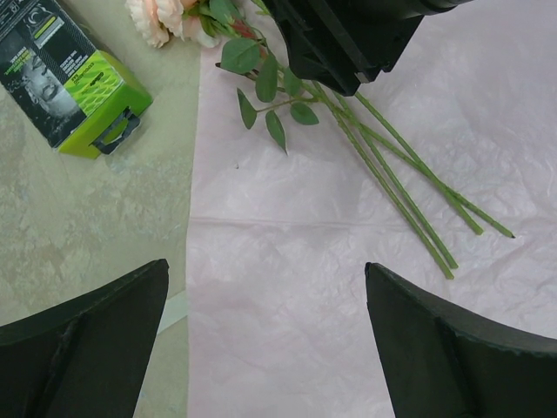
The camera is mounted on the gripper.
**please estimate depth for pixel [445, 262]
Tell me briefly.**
Looking through the camera, pixel [445, 262] is about 32.5 cm away.

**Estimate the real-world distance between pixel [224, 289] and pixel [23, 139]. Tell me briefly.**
The estimated distance from pixel [23, 139] to pixel [224, 289] is 29.2 cm.

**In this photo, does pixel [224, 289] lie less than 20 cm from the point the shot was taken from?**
no

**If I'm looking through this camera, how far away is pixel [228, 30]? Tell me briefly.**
In this image, the depth of pixel [228, 30] is roughly 31.5 cm.

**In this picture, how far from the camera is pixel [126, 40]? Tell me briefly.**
The z-distance from the camera to pixel [126, 40] is 37.0 cm.

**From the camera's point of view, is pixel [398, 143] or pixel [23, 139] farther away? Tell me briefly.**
Of the pair pixel [23, 139] and pixel [398, 143], the one farther out is pixel [23, 139].

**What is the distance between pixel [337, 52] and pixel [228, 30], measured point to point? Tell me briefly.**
In the real scene, pixel [337, 52] and pixel [228, 30] are separated by 16.3 cm, point to point.

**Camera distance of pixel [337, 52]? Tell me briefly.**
The estimated depth of pixel [337, 52] from the camera is 19.7 cm.

